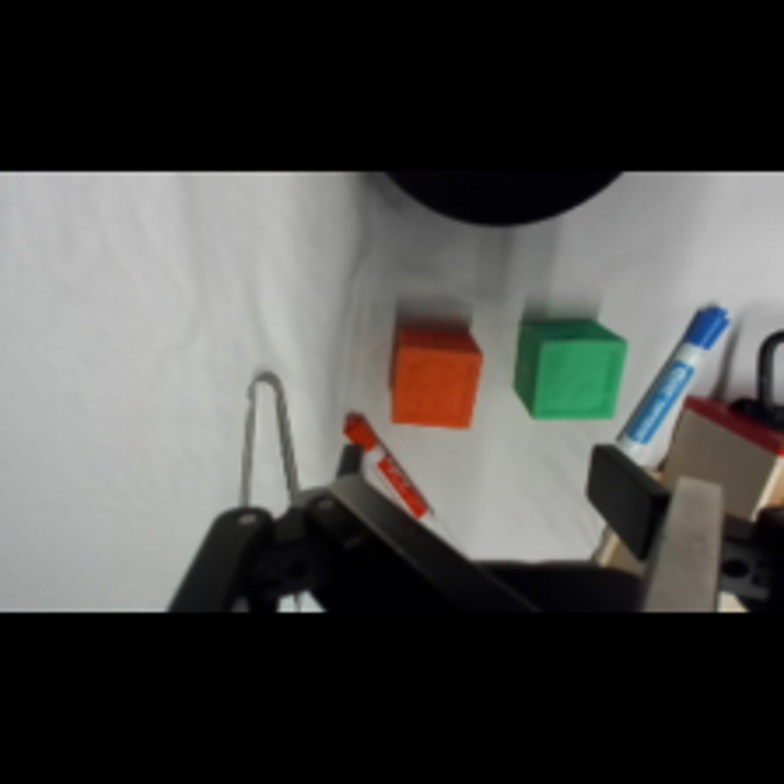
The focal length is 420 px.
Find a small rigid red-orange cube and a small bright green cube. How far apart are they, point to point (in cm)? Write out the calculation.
Small rigid red-orange cube: at (435, 372), depth: about 28.0 cm
Small bright green cube: at (568, 365), depth: about 28.1 cm
Offset in the image plane: about 8.8 cm
Depth offset = 28.1 - 28.0 = 0.1 cm
Straight-line distance = sqrt(offset in the image plane^2 + depth offset^2) = sqrt(8.8^2 + 0.1^2) = 8.8 cm
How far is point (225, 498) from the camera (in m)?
0.382
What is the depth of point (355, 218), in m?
0.290
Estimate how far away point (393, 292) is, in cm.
30.9
